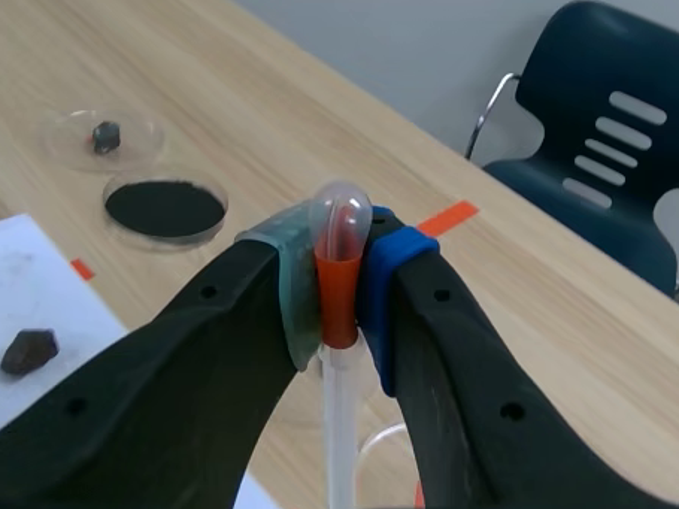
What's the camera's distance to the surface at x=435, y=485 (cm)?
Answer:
8.1 centimeters
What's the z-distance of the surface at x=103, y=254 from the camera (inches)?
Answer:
16.4 inches
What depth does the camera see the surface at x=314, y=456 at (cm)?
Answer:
34.0 centimeters
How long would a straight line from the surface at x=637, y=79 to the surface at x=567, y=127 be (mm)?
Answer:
162 millimeters
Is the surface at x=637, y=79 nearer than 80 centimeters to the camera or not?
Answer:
Nope
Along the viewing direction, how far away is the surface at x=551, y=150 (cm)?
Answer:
118.4 centimeters
